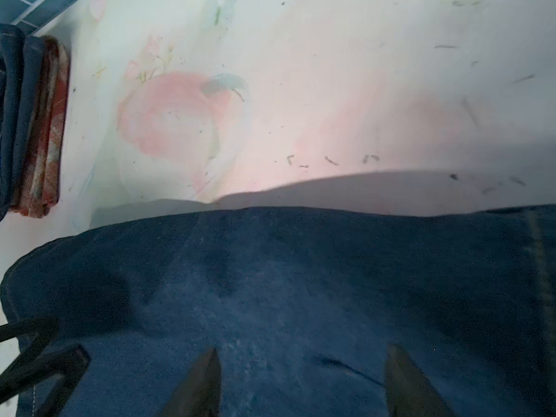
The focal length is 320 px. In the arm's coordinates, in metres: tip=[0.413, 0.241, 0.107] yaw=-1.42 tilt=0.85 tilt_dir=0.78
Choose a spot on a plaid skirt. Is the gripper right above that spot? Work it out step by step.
Plaid skirt: at (50, 132)
Going straight down, the gripper lands at: (359, 327)
Gap right in the image ~ -0.408 m
Gap up in the image ~ 0.165 m
Image right, in the arm's axes = (cos(yaw), sin(yaw)) = (cos(-1.42), sin(-1.42)) = (0.150, -0.989)
Image up, in the arm's axes = (-sin(yaw), cos(yaw)) = (0.989, 0.150)
Move = gap right * image right + gap up * image up = -0.408 * (0.150, -0.989) + 0.165 * (0.989, 0.150) = (0.102, 0.428) m
Target = tip + move = (0.413, 0.241) + (0.102, 0.428) = (0.515, 0.669) m
Length of the move = sqrt(0.102**2 + 0.428**2) = 0.440 m
Lined up (within 0.02 m)? 0.440 >= 0.02, so no
